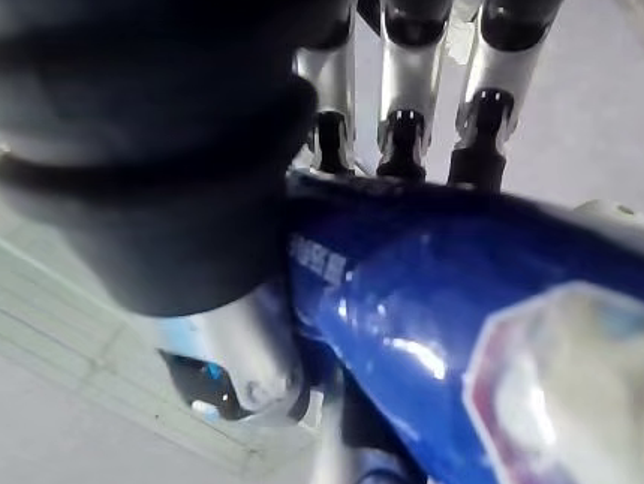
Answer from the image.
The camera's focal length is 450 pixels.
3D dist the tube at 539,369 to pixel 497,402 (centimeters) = 0.7
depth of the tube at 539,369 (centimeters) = 5.1
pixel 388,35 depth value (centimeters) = 13.2
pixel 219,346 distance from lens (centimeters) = 8.2
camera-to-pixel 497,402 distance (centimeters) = 5.4
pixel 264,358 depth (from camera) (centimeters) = 8.5
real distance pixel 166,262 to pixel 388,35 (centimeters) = 10.0
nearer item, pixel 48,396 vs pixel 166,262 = pixel 166,262
